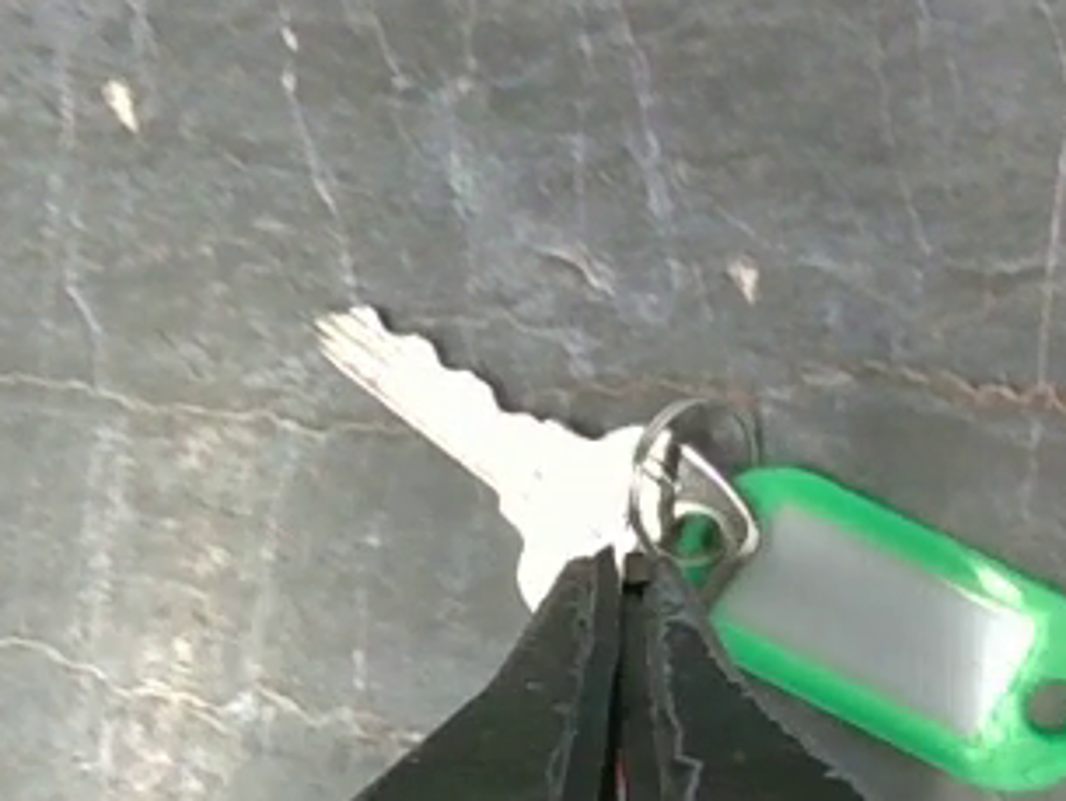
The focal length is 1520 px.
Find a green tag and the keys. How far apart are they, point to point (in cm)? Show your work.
Green tag: pixel (910, 641), depth ≈ 16.0 cm
Keys: pixel (508, 445), depth ≈ 16.5 cm
Difference across the image ≈ 4.8 cm
Depth difference = 16.5 - 16.0 = 0.5 cm
Distance = √(difference across the image² + depth difference²) = √(4.8² + 0.5²) = 4.8 cm
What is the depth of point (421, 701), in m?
0.165
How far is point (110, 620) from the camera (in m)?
0.167
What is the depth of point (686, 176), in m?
0.165
